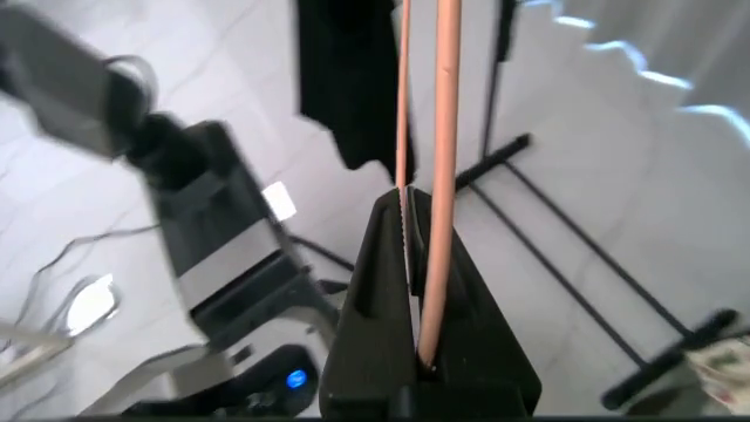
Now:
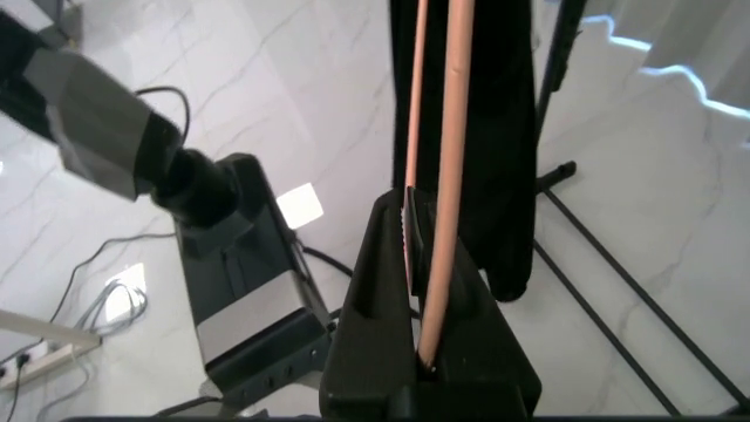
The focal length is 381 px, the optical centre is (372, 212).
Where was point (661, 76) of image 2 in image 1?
[602, 51]
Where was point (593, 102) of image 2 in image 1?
[543, 78]
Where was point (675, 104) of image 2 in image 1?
[616, 76]
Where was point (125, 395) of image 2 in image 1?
[103, 392]
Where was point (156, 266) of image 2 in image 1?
[127, 263]
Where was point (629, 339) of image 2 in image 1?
[587, 290]
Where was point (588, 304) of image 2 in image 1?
[549, 262]
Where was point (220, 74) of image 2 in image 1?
[180, 69]
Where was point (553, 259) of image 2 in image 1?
[514, 223]
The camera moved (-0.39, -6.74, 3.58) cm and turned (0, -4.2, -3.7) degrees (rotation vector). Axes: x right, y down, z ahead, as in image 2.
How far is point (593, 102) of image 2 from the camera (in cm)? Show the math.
Match in image 1: (543, 78)
Lens distortion: small
With the camera's turn undone = (543, 78) rotated by (0, 4.2, 3.7) degrees = (587, 86)
Shift in y = 86 - 102 = -16 px
Pixels from centre = 86 - 212 = -126 px
Depth = (focal length × move down - pixels from centre × move ahead) / shift = (381 × (-6.74) - (-126) × 3.58) / (-16) = (-2567.94 - (-451.08)) / (-16) = -2116.86 / (-16) = 132.3 cm
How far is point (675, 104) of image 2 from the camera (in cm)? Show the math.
Match in image 1: (616, 76)
Lens distortion: small
With the camera's turn undone = (616, 76) rotated by (0, 4.2, 3.7) degrees = (666, 87)
Shift in y = 87 - 104 = -17 px
Pixels from centre = 87 - 212 = -125 px
Depth = (focal length × move down - pixels from centre × move ahead) / shift = (381 × (-6.74) - (-125) × 3.58) / (-17) = (-2567.94 - (-447.5)) / (-17) = -2120.44 / (-17) = 124.7 cm
